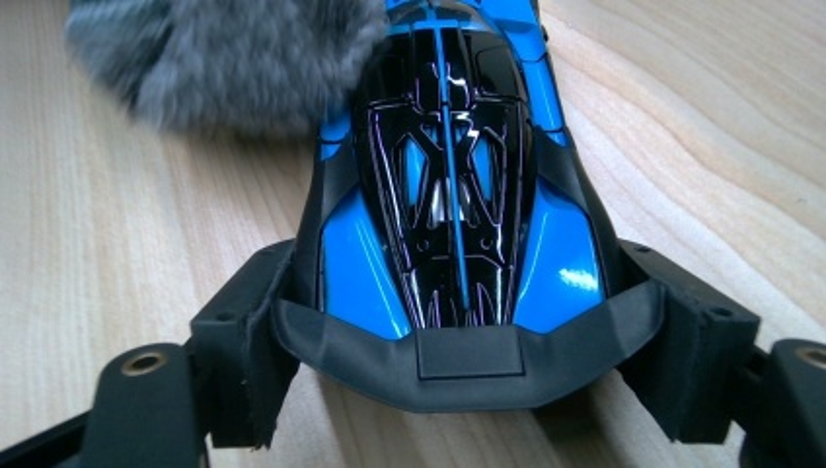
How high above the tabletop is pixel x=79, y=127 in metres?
0.000
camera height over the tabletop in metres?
0.108
